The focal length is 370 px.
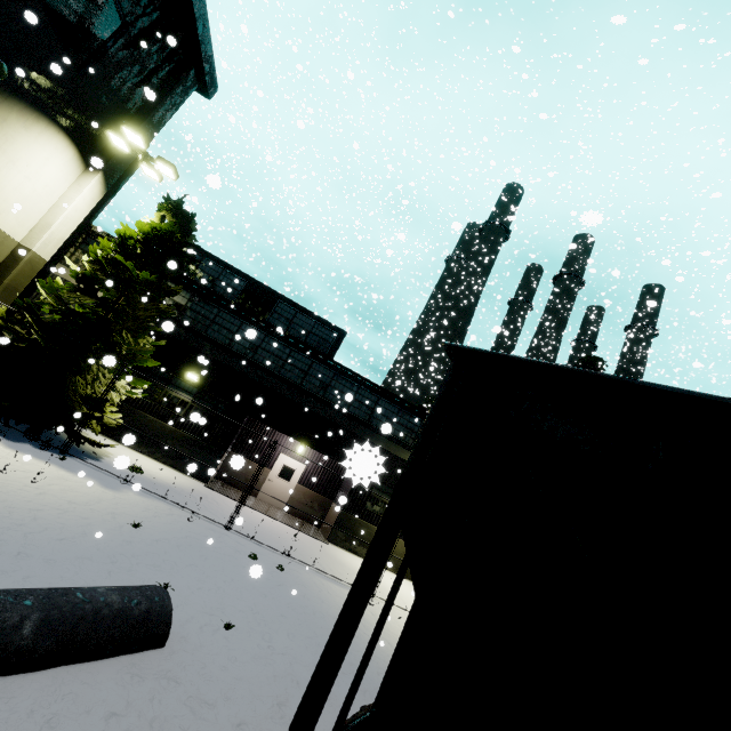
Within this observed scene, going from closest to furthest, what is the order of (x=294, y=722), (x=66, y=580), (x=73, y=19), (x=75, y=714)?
(x=294, y=722) < (x=75, y=714) < (x=66, y=580) < (x=73, y=19)

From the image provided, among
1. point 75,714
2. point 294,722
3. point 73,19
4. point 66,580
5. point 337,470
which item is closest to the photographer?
point 294,722

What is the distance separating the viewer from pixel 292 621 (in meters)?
7.94

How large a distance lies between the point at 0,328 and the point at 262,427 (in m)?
10.7

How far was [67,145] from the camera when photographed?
12.5m

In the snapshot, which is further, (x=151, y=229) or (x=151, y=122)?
(x=151, y=122)

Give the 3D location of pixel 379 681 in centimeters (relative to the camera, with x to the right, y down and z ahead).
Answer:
(29, 634, 734)

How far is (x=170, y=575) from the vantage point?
728 cm

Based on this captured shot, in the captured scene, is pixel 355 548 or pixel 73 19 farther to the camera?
pixel 355 548

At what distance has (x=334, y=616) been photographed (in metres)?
9.32

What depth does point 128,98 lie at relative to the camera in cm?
1380

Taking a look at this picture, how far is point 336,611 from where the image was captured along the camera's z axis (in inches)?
380

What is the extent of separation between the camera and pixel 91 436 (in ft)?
47.4

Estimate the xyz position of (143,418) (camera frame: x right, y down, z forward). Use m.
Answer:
(-9.70, 2.32, 15.95)

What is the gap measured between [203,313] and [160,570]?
12633mm

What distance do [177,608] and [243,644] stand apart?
1.31m

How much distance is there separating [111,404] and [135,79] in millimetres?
12762

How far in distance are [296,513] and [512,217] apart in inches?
657

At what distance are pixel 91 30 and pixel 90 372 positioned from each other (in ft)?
35.1

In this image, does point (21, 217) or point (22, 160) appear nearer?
point (22, 160)

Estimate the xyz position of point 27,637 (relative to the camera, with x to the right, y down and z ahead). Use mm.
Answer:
(-3618, 2920, 3918)

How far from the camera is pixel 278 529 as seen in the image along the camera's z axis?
14891 mm

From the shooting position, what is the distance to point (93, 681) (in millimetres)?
4188
